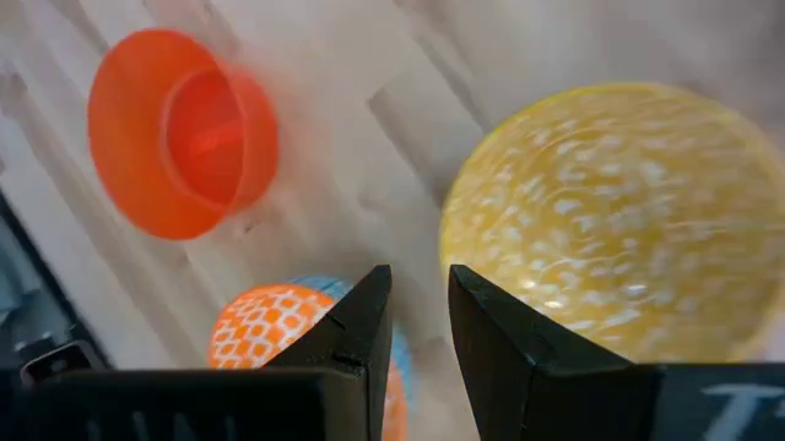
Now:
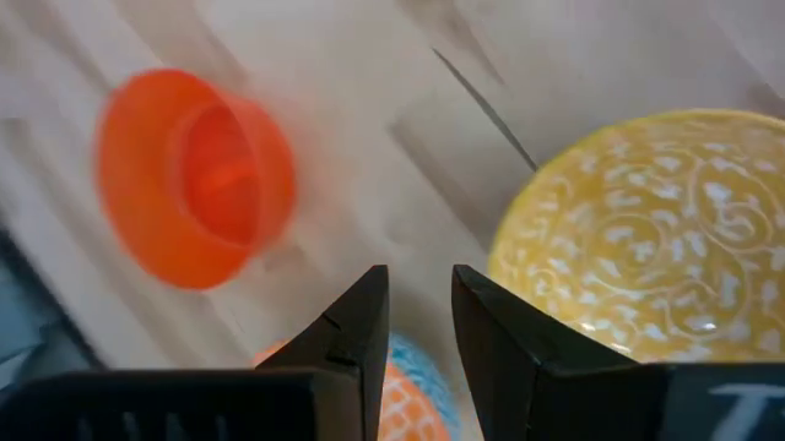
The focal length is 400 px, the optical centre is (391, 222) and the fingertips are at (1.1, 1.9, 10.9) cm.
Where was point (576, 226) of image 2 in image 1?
[528, 197]
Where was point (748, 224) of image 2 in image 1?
[677, 200]
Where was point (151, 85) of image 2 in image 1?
[148, 43]
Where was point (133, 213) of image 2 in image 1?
[121, 167]
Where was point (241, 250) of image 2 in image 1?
[221, 209]
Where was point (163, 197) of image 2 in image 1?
[152, 155]
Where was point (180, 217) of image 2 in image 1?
[167, 175]
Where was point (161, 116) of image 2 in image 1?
[156, 76]
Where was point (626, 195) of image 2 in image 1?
[573, 169]
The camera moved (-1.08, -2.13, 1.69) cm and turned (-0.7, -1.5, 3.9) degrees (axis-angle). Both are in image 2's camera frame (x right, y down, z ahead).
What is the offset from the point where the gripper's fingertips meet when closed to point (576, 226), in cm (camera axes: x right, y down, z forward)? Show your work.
Same point in image 1: (528, 197)
Lens distortion: small
With the camera's turn undone = (528, 197) rotated by (0.7, 1.5, -3.9) degrees = (538, 182)
Shift in y = 182 - 226 = -44 px
Pixels from centre = 182 - 222 = -40 px
Depth = (focal length * move down - pixels from centre * move ahead) / shift = (400 * (-2.13) - (-40) * 1.69) / (-44) = (-852 - (-67.6)) / (-44) = -784.4 / (-44) = 17.8 cm
Right of the camera = (x - centre x) * depth / focal length = (576 - 391) * 17.8 / 400 = 8.2 cm
Down from the camera = (y - centre y) * depth / focal length = (226 - 222) * 17.8 / 400 = 0.2 cm
Offset = (right, down, depth) - fingertips = (8.2, 0.2, 17.8) - (1.1, 1.9, 10.9) = (7.1, -1.7, 6.9) cm
Between the fingers? no
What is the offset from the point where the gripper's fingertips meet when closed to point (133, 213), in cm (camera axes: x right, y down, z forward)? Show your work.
Same point in image 1: (121, 167)
Lens distortion: small
With the camera's turn undone = (121, 167) rotated by (0.7, 1.5, -3.9) degrees = (132, 181)
Shift in y = 181 - 213 = -32 px
Pixels from centre = 181 - 222 = -41 px
Depth = (focal length * move down - pixels from centre * move ahead) / shift = (400 * (-2.13) - (-41) * 1.69) / (-32) = (-852 - (-69.29)) / (-32) = -782.71 / (-32) = 24.5 cm
Right of the camera: about -16.0 cm
Down from the camera: about -0.5 cm
Offset = (right, down, depth) - fingertips = (-16.0, -0.5, 24.5) - (1.1, 1.9, 10.9) = (-17.1, -2.4, 13.6) cm
Between the fingers? no
